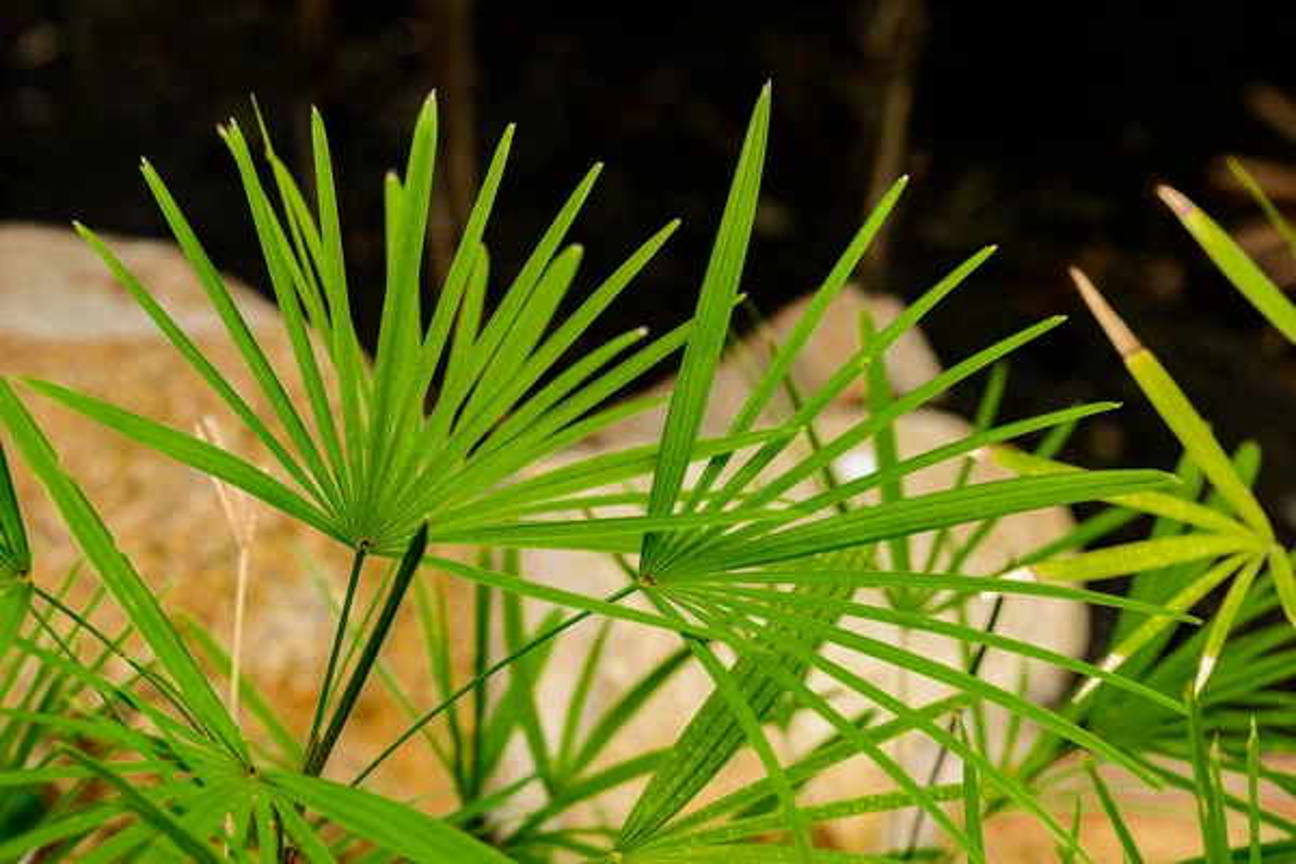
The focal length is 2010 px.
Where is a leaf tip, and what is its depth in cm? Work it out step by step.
Location: (1107, 316)
Opposite edges: (1070, 268), (1132, 353)
Apparent span = √((1132 - 1070)² + (353 - 268)²) = 105 px
Physical span ≈ 4.8 cm
Distance = focal length · physical span / apparent span = 2010 · 4.8 / 105 = 91.9 cm
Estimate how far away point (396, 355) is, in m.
0.827
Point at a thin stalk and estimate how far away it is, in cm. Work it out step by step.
Location: (482, 681)
Opposite edges: (351, 783), (638, 586)
Apparent span = √((638 - 351)² + (783 - 586)²) = 348 px
Physical span ≈ 14.2 cm
Distance = focal length · physical span / apparent span = 2010 · 14.2 / 348 = 82.0 cm
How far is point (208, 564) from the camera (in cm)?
155.7
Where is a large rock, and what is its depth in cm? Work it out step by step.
Location: (847, 703)
Opposite edges: (502, 785), (1003, 478)
Apparent span = √((1003 - 502)² + (785 - 478)²) = 588 px
Physical span ≈ 50.7 cm
Distance = focal length · physical span / apparent span = 2010 · 50.7 / 588 = 173.3 cm
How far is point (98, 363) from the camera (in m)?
1.693
